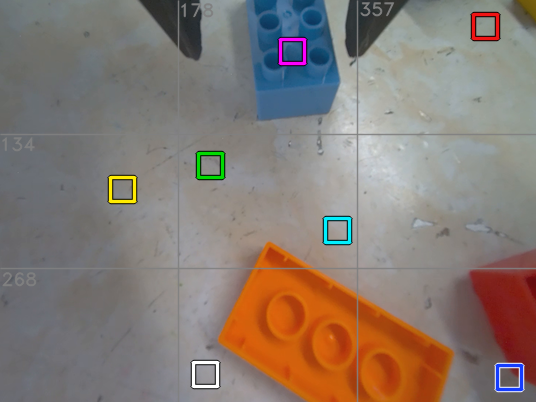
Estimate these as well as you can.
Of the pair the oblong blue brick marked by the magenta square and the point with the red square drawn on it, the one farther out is the point with the red square drawn on it.
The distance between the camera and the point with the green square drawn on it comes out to 4.0in.
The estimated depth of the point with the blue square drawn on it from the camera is 3.4in.
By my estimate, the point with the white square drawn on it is 3.4in from the camera.
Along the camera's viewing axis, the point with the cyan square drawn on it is 3.8in out.
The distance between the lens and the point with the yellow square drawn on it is 3.9in.
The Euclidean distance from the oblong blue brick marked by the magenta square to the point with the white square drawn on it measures 4.4in.
